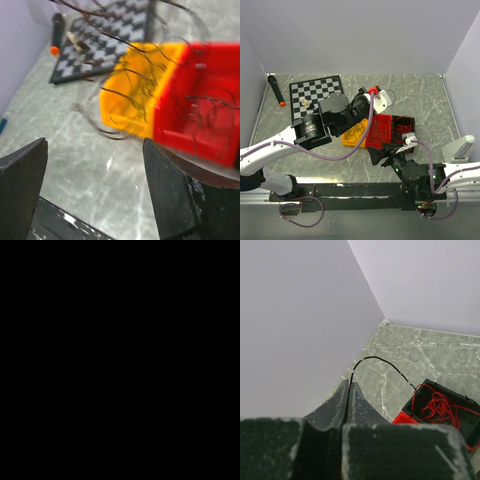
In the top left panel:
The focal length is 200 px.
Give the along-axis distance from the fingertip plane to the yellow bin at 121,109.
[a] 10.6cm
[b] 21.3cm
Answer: [b] 21.3cm
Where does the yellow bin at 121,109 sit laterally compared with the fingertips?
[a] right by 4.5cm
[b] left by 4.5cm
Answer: [a] right by 4.5cm
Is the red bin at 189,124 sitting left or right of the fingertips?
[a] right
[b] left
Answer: [a] right
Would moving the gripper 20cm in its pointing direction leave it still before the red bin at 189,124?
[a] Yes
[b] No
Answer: [b] No
